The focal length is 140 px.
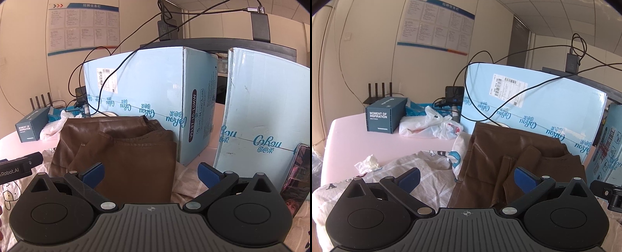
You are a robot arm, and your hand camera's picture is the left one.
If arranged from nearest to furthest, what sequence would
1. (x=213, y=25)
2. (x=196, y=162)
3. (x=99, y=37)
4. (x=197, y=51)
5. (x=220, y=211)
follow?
(x=220, y=211) → (x=197, y=51) → (x=196, y=162) → (x=99, y=37) → (x=213, y=25)

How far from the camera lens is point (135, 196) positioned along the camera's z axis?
0.663ft

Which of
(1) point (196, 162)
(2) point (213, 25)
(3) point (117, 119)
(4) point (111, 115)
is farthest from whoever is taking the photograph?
(2) point (213, 25)

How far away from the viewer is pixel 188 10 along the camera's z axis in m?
2.891

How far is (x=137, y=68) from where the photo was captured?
0.971ft

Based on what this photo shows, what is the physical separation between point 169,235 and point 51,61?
2.013 meters

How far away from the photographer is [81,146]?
245 mm

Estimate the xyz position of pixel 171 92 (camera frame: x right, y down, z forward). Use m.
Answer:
(0.039, -0.067, 0.253)

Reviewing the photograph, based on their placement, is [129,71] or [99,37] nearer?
[129,71]

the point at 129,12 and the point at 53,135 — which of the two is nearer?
the point at 53,135

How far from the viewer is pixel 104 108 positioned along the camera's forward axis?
47.3cm

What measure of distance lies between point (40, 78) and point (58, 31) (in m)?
0.663

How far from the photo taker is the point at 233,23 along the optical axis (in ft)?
8.207

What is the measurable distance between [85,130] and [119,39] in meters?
2.229

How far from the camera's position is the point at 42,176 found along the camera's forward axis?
7.0 cm

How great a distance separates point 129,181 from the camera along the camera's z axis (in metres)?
0.219

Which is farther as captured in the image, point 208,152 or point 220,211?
point 208,152

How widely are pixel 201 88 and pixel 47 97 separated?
1.865 metres

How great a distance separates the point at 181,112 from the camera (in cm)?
25.3

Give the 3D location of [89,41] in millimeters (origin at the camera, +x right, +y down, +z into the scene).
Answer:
(-852, -1240, 1631)

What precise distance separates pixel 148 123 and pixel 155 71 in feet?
0.359

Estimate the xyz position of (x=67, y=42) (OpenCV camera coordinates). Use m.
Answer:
(-1.082, -1.133, 1.407)

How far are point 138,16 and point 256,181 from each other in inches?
114.46
